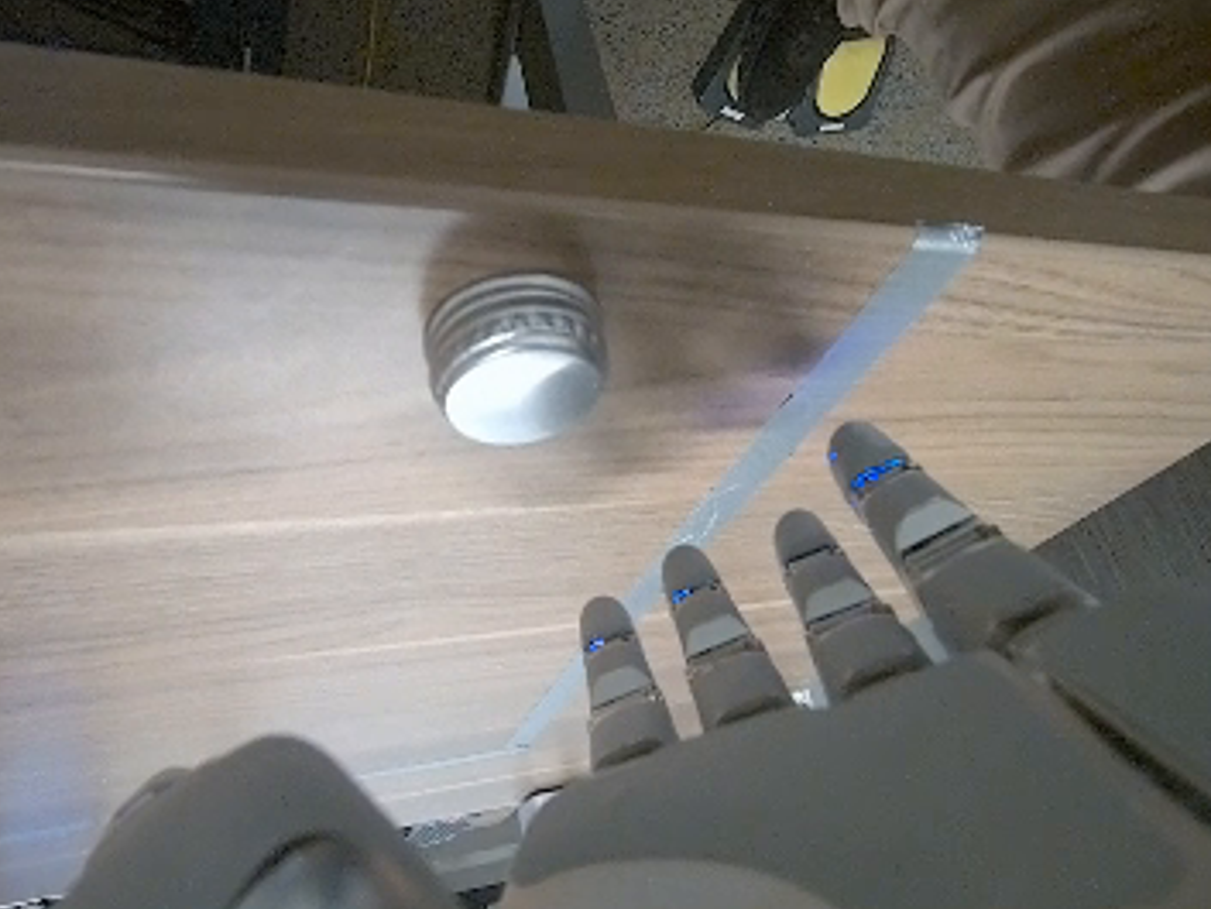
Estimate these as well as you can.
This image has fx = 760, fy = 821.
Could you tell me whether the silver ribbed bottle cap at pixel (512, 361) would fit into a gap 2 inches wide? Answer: Yes
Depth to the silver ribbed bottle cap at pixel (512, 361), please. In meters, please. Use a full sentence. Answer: The z-distance from the camera to the silver ribbed bottle cap at pixel (512, 361) is 0.152 meters.
